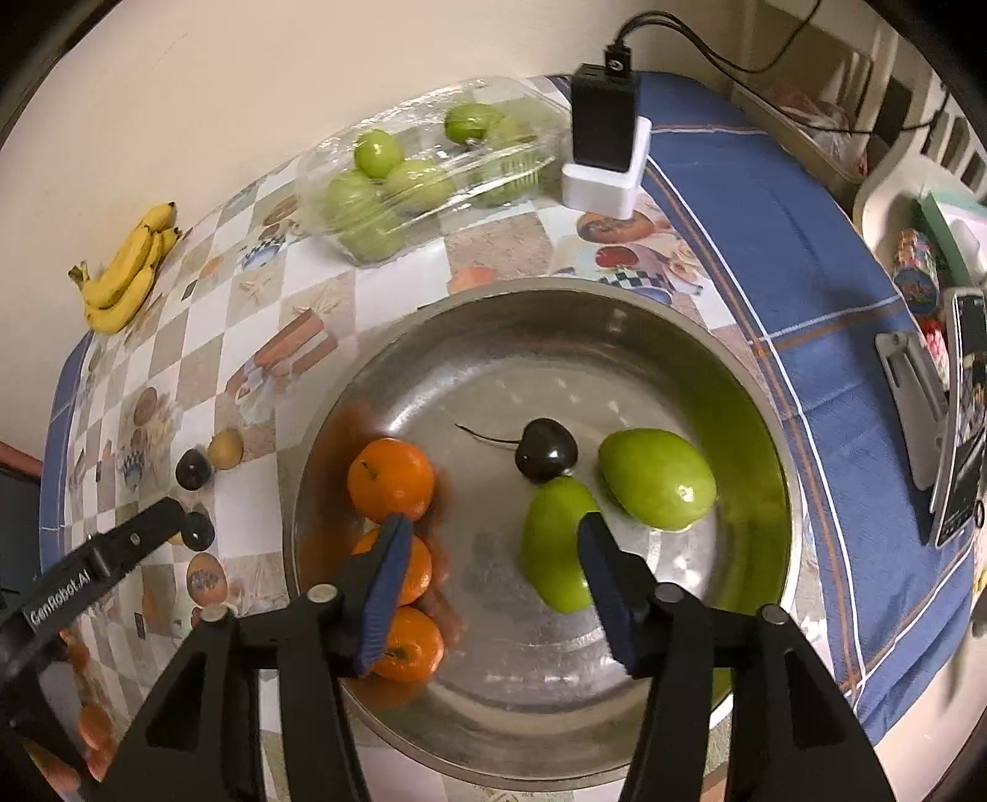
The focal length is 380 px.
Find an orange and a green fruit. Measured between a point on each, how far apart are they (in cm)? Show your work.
Orange: pixel (388, 477), depth: about 15.8 cm
Green fruit: pixel (656, 474), depth: about 13.7 cm
Offset in the image plane: about 10.8 cm
Depth offset = 15.8 - 13.7 = 2.1 cm
Distance = sqrt(offset in the image plane^2 + depth offset^2) = sqrt(10.8^2 + 2.1^2) = 11.0 cm
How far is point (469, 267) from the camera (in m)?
0.225
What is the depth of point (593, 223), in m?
0.221
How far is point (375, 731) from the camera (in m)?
0.122
